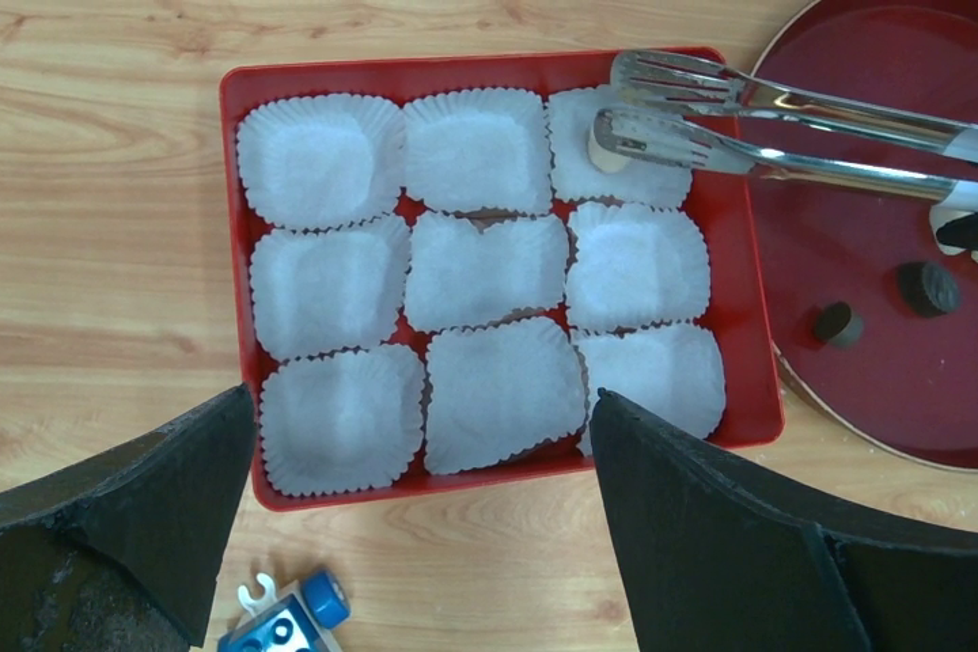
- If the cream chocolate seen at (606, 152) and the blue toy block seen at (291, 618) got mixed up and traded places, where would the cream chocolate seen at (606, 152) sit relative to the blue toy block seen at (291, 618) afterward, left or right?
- left
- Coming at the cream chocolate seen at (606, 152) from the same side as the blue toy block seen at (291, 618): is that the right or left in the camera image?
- left
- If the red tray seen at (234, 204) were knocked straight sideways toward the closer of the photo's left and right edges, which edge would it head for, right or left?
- left
